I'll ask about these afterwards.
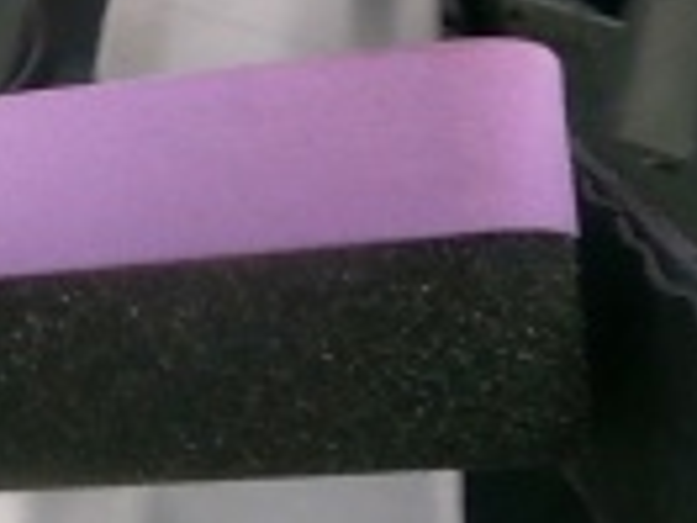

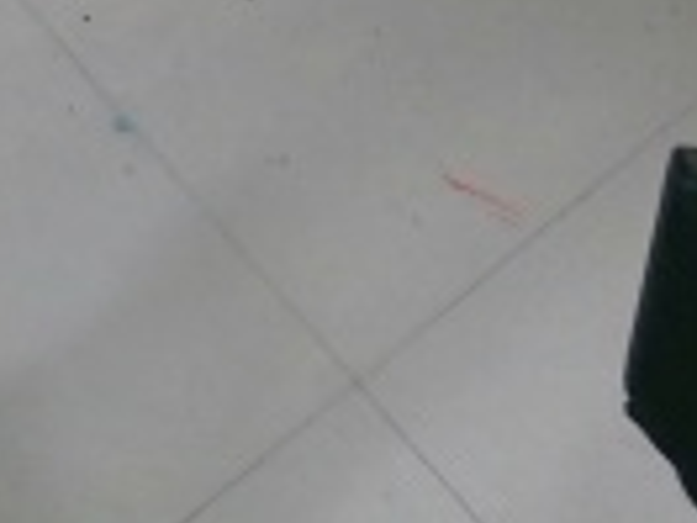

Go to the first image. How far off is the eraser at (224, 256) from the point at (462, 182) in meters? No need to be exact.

0.02 m

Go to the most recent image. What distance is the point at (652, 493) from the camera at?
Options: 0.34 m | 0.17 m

0.17 m

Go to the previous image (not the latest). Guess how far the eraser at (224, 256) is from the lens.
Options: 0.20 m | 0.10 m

0.10 m

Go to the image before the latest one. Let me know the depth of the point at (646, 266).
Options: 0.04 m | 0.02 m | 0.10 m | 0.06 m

0.10 m

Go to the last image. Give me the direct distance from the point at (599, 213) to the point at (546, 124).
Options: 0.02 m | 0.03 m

0.02 m

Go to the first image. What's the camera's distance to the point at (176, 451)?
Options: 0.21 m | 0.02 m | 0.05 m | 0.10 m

0.10 m

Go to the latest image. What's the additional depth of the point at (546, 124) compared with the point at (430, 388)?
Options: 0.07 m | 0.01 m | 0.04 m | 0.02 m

0.04 m

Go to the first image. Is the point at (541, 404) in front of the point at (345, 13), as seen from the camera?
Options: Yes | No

Yes

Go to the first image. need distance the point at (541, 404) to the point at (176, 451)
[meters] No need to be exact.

0.03 m

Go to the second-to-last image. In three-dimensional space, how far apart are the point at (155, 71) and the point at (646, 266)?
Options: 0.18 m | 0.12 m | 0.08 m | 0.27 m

0.18 m

